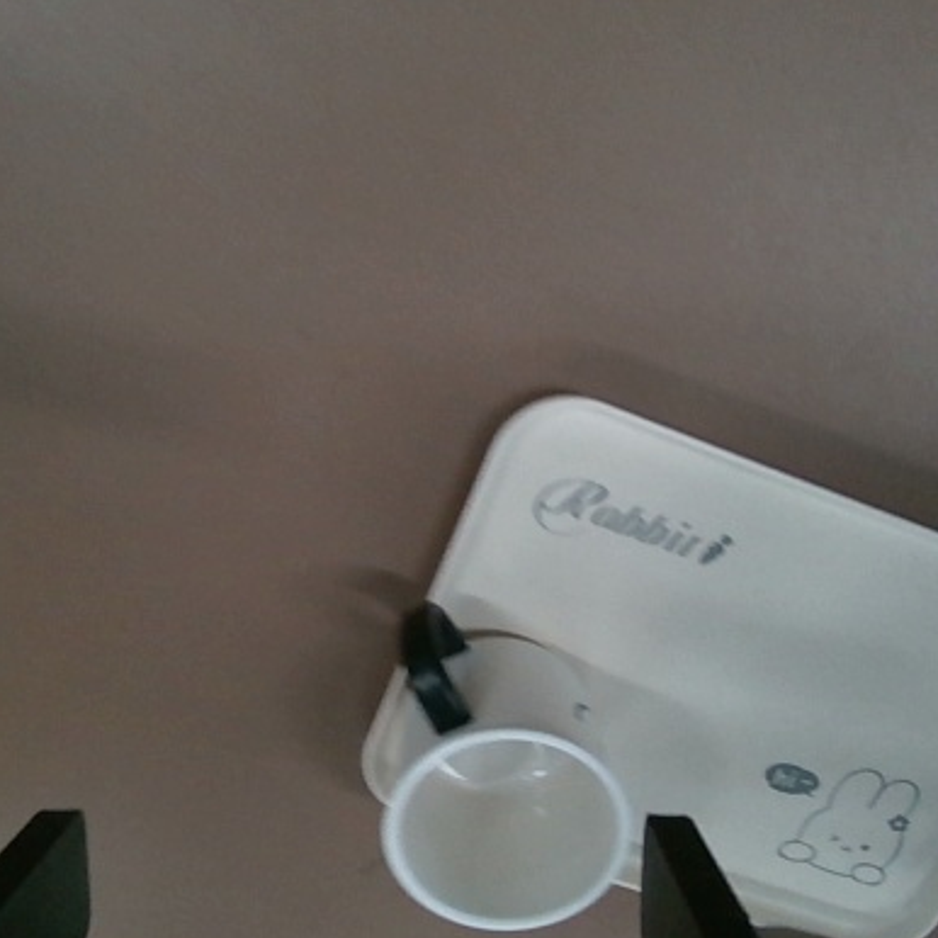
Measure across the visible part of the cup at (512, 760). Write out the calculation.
Real size ≈ 12.2 cm
Opposite edges: (496, 930), (525, 640)
Apparent size = sqrt((525 - 496)^2 + (930 - 640)^2) = 291 px
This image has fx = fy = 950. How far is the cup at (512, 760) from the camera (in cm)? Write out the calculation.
Distance = focal length * real size / apparent size = 950 * 12.2 / 291 = 39.8 cm
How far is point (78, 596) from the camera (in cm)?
42.7
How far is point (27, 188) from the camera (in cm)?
36.7
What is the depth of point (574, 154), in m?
0.362
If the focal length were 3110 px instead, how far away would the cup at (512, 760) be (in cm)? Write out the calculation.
Distance = focal length * real size / apparent size = 3110 * 12.2 / 291 = 130.4 cm
